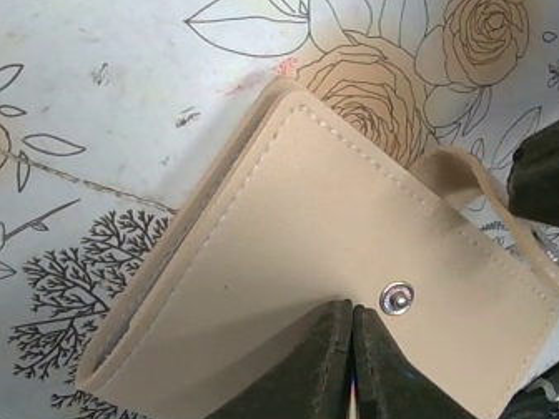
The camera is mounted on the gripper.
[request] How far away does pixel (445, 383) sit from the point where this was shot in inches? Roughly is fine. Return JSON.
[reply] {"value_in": 7}
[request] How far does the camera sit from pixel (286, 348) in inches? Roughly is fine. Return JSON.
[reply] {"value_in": 6}
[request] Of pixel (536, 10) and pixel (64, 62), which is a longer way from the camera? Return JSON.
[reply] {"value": "pixel (536, 10)"}
